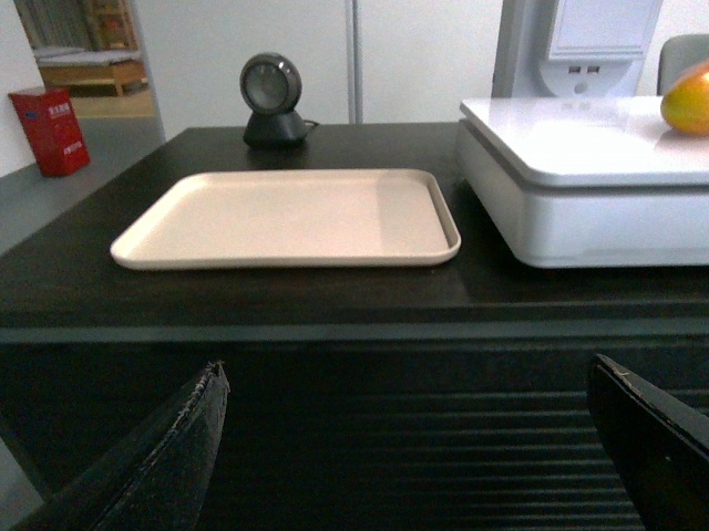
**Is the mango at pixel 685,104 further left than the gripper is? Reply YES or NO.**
NO

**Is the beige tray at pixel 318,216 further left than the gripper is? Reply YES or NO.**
YES

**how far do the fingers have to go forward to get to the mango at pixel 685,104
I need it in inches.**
12.0 inches

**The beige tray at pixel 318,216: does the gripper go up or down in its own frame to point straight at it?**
down

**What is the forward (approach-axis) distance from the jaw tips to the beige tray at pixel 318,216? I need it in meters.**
0.355 meters

